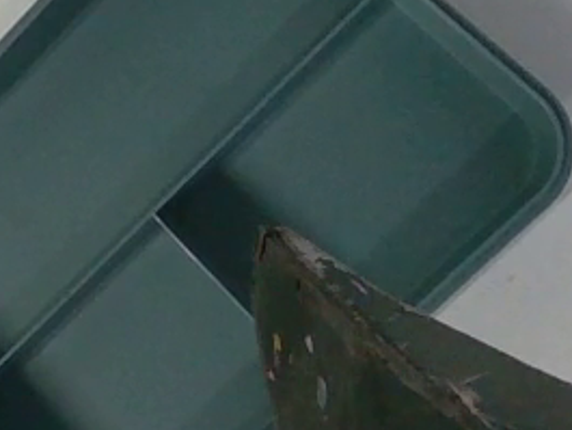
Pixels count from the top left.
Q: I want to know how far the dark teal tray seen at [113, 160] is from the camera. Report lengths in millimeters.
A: About 322 millimeters.
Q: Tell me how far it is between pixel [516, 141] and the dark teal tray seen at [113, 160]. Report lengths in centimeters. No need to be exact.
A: About 13 centimeters.
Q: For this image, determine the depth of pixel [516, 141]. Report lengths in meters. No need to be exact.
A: About 0.31 meters.
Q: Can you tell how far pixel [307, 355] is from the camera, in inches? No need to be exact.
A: About 5 inches.
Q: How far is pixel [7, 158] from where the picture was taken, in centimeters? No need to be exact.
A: About 32 centimeters.
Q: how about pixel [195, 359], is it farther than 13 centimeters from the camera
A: Yes.
